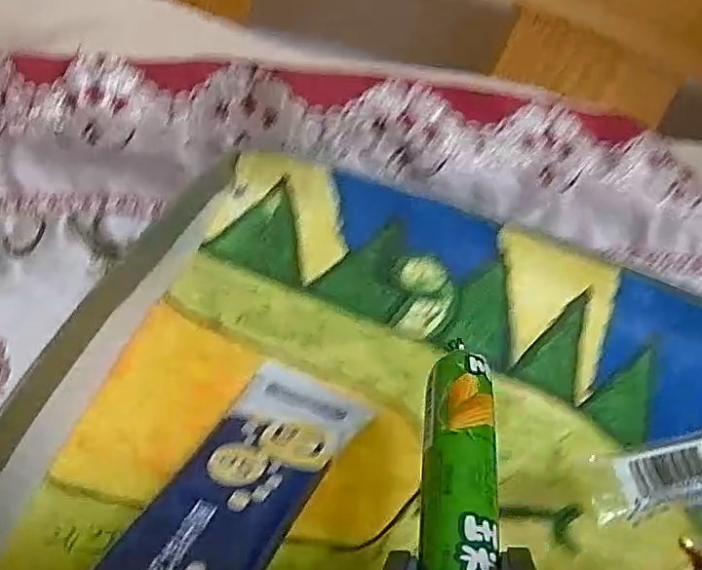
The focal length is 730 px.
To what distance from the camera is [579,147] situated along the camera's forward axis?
330 millimetres

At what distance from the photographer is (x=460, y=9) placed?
0.383 m

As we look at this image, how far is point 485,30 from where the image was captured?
0.391 meters

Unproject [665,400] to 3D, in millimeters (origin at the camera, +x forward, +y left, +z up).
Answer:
(274, -128, -46)

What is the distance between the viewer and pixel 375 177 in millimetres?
314

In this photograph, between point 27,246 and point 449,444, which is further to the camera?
point 27,246

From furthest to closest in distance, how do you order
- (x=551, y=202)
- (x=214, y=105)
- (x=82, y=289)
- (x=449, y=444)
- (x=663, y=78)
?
(x=663, y=78) > (x=551, y=202) > (x=214, y=105) > (x=82, y=289) > (x=449, y=444)

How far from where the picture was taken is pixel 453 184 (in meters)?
0.316

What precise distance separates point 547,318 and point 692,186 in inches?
4.90

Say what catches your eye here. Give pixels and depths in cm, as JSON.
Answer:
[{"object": "blue snack pack", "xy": [218, 526], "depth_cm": 18.4}, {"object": "green sausage stick", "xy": [456, 497], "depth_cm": 14.3}, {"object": "painted tray", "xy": [685, 381], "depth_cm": 28.0}]

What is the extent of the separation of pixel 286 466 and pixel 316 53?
0.255 m

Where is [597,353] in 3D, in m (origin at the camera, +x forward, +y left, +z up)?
(0.283, -0.100, -0.027)

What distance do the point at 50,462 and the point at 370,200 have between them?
0.166 metres

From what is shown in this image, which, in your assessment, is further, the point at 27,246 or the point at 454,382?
the point at 27,246

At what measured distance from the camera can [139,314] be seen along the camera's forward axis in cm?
25.1

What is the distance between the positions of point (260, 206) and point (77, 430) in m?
0.126

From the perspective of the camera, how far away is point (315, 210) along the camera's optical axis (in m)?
0.302

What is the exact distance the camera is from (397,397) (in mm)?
255
